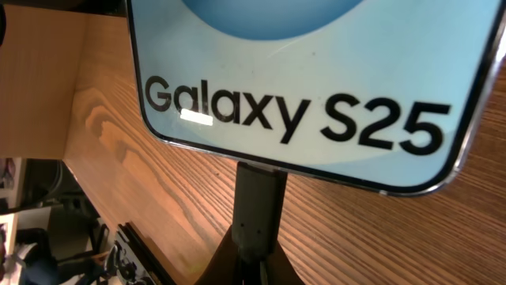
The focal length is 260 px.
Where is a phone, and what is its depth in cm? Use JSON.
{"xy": [329, 89], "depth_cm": 4.5}
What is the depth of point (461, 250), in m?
0.171
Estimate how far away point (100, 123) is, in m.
0.549
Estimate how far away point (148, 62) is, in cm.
6.2
